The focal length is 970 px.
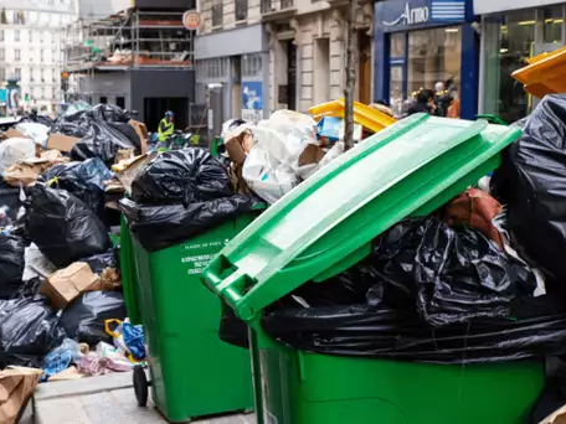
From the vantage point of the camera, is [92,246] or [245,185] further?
[92,246]

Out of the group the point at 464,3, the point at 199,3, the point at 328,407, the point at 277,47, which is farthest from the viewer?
the point at 199,3

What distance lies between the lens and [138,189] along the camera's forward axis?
4.97 m

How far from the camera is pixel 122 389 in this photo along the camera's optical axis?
5643 mm

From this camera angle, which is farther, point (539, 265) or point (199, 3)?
point (199, 3)

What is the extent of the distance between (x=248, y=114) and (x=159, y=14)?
9.14 m

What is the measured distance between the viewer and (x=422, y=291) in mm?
2819

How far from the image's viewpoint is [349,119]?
4.62m

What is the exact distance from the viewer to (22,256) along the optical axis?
7922mm

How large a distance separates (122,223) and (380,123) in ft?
5.07

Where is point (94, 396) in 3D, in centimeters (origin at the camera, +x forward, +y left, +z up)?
(554, 106, -104)

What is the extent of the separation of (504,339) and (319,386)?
56 centimetres

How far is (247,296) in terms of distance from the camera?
9.47ft

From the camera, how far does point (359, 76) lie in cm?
2002

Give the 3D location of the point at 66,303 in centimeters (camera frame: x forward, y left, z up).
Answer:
(690, 152, -64)

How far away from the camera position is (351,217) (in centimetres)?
296

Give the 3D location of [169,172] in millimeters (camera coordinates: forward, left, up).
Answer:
(4911, 569, 196)

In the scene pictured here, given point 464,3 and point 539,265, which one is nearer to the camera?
point 539,265

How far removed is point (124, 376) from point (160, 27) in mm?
28672

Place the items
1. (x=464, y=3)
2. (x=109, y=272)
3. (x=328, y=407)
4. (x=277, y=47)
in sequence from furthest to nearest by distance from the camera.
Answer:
(x=277, y=47) → (x=464, y=3) → (x=109, y=272) → (x=328, y=407)

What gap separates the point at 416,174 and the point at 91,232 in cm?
487

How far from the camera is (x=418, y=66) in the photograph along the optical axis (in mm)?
16986

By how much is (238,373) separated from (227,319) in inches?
61.9
